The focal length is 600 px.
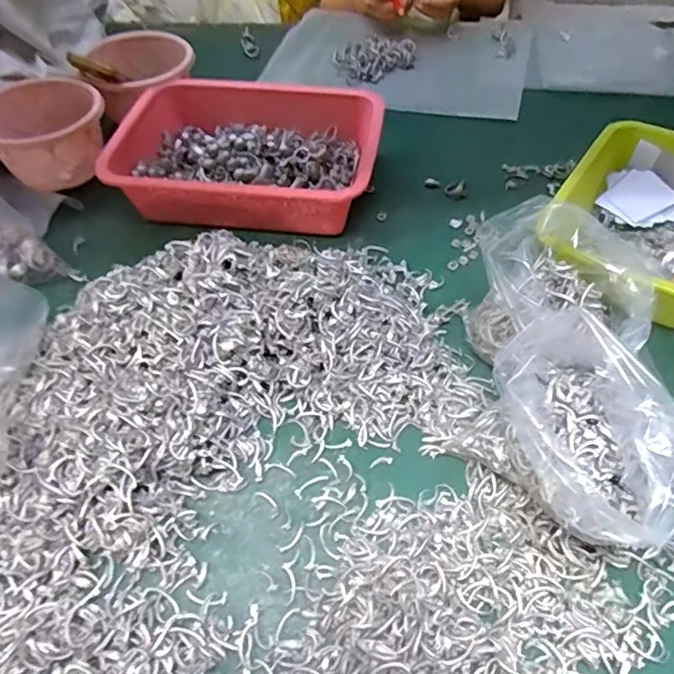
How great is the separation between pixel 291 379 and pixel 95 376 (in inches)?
6.60

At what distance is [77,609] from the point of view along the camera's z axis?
0.42 meters

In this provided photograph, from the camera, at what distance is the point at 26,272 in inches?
25.88

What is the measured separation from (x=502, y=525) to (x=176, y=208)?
49.3 centimetres

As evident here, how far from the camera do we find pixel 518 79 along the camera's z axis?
0.90 meters

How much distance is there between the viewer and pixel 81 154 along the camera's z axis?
0.74 meters

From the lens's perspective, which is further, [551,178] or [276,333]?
[551,178]

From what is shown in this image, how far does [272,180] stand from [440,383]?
0.32 metres

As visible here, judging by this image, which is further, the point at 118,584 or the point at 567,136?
the point at 567,136

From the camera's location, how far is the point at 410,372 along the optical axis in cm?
54.9

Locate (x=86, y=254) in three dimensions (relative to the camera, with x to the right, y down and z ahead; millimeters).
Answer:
(-287, -94, 711)

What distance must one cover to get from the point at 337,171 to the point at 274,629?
52.3cm

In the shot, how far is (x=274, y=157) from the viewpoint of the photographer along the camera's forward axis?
723 millimetres

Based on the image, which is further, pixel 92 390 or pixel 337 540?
pixel 92 390

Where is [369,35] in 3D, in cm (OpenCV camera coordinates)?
(5.3, -47.3, 96.1)

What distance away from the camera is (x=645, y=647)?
15.21 inches

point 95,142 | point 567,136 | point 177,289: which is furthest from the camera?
point 567,136

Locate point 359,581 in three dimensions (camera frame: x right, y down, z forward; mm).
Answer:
(17, 176, 419)

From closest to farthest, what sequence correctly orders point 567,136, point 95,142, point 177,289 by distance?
1. point 177,289
2. point 95,142
3. point 567,136

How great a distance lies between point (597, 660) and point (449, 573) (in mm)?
113

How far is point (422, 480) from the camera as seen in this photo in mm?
487

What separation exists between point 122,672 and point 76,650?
37mm

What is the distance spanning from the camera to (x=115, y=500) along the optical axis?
47.1 cm
